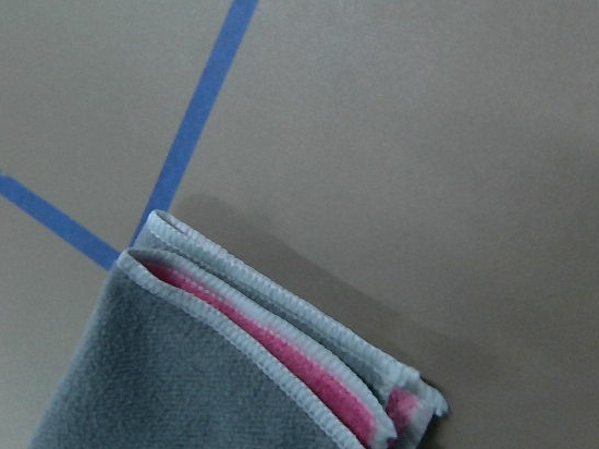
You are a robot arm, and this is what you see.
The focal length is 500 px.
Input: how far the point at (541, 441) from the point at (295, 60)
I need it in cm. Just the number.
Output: 14.5
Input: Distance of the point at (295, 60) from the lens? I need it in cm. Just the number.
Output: 17.6
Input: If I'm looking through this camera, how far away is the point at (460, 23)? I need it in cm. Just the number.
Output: 15.4
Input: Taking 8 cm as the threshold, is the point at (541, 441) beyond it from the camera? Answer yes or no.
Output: yes
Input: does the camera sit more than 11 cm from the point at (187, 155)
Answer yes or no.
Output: yes
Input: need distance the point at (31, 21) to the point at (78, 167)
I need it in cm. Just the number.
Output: 7.2
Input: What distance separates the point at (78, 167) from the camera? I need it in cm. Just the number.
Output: 21.6
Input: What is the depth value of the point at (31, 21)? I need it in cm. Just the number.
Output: 22.8
